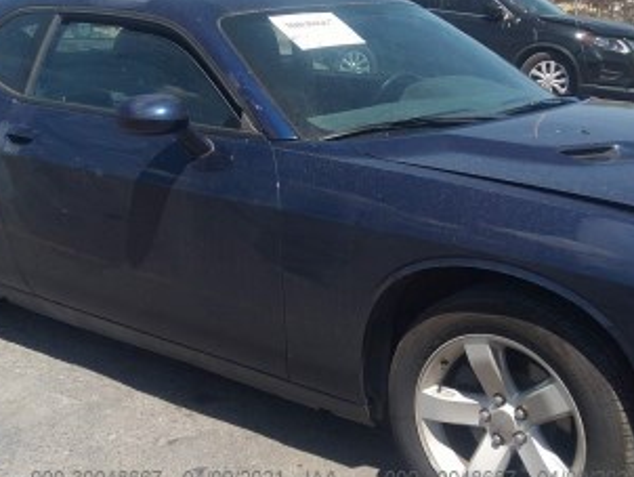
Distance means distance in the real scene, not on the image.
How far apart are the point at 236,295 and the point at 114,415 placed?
0.90m

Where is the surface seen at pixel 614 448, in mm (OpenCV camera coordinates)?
(799, 565, 2657)

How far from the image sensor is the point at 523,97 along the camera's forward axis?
3991 millimetres

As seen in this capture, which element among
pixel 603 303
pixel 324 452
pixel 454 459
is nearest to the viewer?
pixel 603 303

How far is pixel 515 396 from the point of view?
113 inches

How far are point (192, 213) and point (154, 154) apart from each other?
28 cm

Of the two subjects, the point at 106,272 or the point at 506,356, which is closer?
the point at 506,356

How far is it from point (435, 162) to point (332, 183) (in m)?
0.33

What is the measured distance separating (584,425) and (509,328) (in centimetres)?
33

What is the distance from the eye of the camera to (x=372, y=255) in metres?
3.00

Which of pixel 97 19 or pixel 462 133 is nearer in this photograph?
pixel 462 133

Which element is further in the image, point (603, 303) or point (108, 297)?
point (108, 297)

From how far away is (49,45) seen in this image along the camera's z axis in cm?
416

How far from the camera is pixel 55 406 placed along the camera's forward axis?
13.3 feet

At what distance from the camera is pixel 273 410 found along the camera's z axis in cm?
398

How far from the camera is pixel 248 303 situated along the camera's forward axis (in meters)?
3.37

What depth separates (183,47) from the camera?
12.0ft

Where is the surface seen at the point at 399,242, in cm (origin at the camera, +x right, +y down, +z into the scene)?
(25, 1, 294)

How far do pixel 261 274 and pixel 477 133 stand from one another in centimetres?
86

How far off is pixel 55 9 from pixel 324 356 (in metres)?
1.99

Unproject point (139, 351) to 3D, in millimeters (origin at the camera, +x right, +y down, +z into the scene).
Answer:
(-797, 511, 4567)

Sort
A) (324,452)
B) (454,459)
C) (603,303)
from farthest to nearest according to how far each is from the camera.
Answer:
(324,452) > (454,459) > (603,303)

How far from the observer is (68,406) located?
13.2ft
